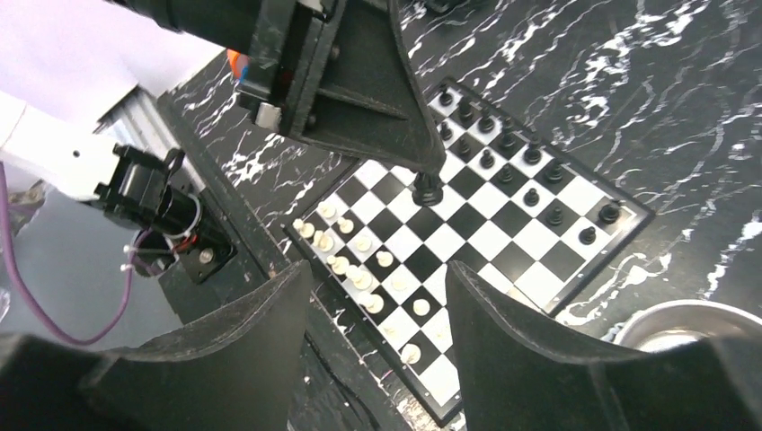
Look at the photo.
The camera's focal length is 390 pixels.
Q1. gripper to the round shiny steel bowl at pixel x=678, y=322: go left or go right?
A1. right

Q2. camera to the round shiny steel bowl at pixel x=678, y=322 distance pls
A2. approximately 0.32 metres

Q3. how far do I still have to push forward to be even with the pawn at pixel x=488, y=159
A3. approximately 0.24 metres

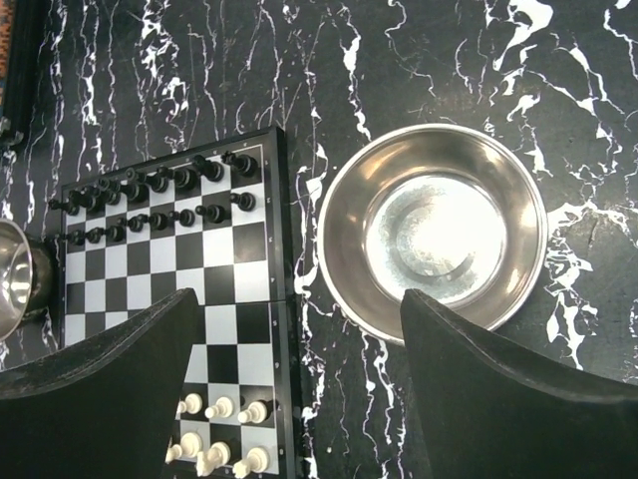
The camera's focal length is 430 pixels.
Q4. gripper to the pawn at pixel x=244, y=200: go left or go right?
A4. left

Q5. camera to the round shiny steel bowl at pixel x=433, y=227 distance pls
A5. approximately 0.30 metres

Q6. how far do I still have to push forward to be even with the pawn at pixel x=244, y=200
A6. approximately 0.17 metres

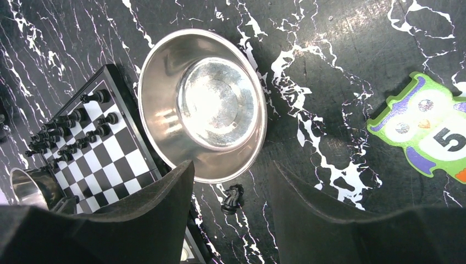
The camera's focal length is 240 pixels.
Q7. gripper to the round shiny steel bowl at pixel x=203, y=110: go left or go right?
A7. left

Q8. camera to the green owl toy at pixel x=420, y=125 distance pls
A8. approximately 0.16 metres

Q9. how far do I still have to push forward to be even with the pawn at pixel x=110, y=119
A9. approximately 0.12 metres

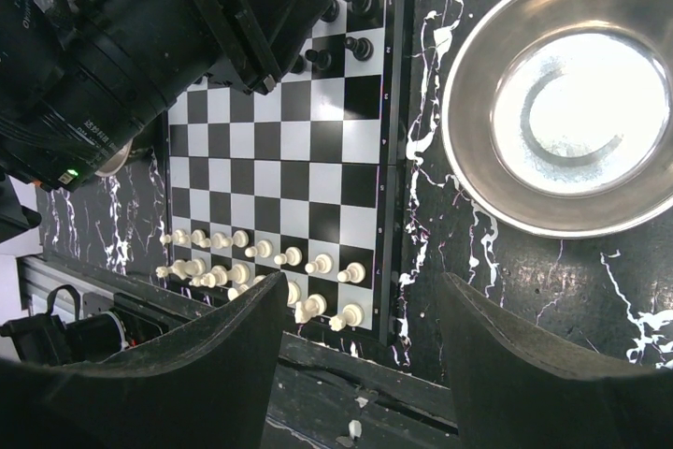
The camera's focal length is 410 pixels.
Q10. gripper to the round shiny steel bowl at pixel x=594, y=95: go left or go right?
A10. right

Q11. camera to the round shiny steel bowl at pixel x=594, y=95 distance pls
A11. approximately 0.23 metres

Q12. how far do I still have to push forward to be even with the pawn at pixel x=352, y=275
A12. approximately 0.10 metres

